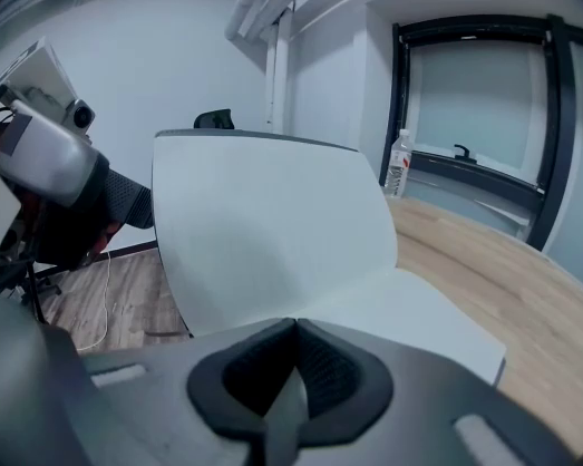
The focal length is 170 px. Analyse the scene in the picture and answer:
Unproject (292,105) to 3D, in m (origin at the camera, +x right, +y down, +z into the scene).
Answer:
(0.004, -1.115, 1.268)

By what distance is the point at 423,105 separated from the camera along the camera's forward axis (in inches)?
27.38

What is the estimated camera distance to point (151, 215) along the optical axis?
9.0cm

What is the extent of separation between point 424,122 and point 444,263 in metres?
1.05

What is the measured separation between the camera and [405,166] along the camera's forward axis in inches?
18.18

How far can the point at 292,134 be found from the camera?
136.5 cm

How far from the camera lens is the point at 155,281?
1.12 m

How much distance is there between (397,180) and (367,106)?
0.56m

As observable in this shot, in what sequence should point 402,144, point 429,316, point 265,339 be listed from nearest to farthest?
1. point 265,339
2. point 429,316
3. point 402,144

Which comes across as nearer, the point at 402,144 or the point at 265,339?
the point at 265,339

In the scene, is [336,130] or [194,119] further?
[194,119]

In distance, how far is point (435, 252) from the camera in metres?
0.22

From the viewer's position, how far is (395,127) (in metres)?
0.83

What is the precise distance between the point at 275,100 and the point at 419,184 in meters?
1.16

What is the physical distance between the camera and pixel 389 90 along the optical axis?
74.5 cm

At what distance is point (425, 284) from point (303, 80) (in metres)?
1.55

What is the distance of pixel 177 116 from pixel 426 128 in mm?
1851

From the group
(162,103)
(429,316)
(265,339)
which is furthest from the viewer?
(162,103)

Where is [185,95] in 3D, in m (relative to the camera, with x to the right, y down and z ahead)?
(-0.914, -1.185, 1.074)

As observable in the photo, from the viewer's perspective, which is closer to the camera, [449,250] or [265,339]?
[265,339]

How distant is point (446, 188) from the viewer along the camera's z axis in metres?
0.72

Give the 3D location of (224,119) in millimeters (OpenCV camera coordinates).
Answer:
(-507, -855, 1091)

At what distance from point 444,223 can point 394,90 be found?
95.4cm
